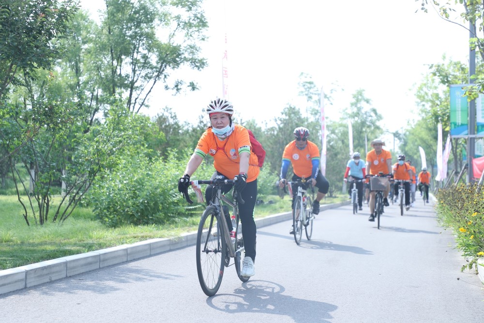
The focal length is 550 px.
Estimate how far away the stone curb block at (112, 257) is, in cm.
717.6
